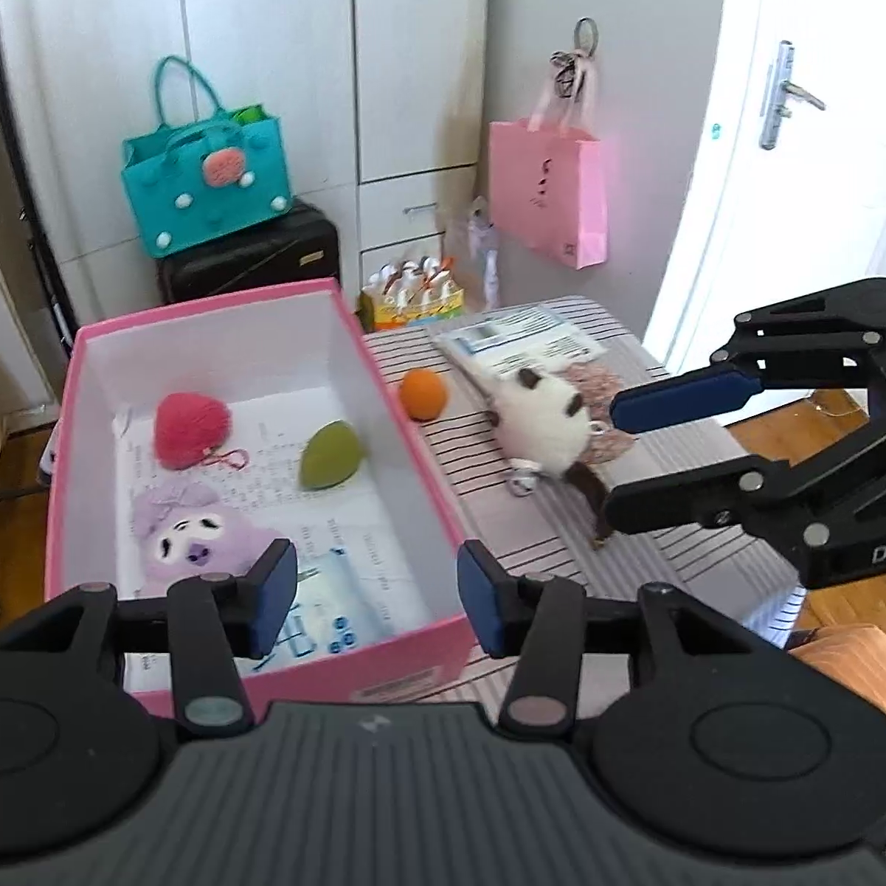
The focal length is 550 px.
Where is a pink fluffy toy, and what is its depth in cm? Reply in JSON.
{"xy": [190, 420], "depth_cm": 40.8}
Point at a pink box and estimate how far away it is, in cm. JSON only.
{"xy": [280, 350], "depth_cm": 44.5}
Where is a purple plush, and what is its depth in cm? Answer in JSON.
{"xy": [186, 533], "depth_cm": 33.2}
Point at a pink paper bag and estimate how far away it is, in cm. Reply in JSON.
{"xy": [547, 184], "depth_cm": 100.4}
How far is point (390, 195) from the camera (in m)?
1.281
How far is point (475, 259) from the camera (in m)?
1.366
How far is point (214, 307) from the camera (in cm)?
40.1
